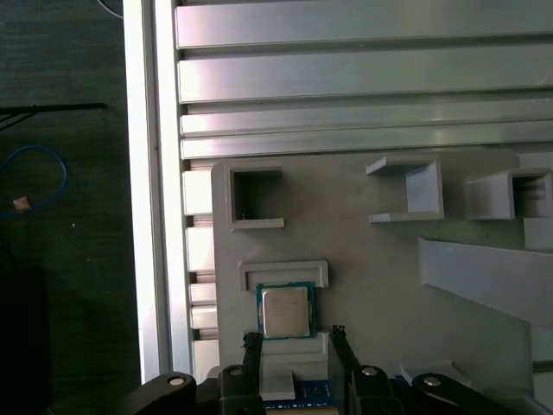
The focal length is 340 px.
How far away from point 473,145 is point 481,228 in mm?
61

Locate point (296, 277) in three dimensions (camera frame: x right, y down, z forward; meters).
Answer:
(0.014, 0.043, 0.227)

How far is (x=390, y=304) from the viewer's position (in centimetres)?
23.7

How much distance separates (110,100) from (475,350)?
1.19m

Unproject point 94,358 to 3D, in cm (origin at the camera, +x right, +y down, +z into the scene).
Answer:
(-57.8, 46.7, 108.3)

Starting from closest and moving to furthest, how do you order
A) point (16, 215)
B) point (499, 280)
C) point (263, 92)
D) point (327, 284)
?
point (499, 280) < point (327, 284) < point (263, 92) < point (16, 215)

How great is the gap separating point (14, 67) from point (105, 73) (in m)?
0.31

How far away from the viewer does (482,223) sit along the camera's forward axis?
0.24 metres

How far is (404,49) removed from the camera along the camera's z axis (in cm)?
25.0

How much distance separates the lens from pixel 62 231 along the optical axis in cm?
109.5

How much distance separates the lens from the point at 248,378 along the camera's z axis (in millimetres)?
105

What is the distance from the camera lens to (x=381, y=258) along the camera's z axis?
0.778 ft

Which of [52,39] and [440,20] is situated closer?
[440,20]

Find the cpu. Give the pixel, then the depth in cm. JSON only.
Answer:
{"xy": [284, 311], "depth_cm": 22.1}

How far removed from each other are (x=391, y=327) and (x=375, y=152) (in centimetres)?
12.4

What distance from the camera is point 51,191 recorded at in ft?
3.61

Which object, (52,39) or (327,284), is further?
(52,39)

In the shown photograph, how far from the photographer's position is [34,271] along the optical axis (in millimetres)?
1057
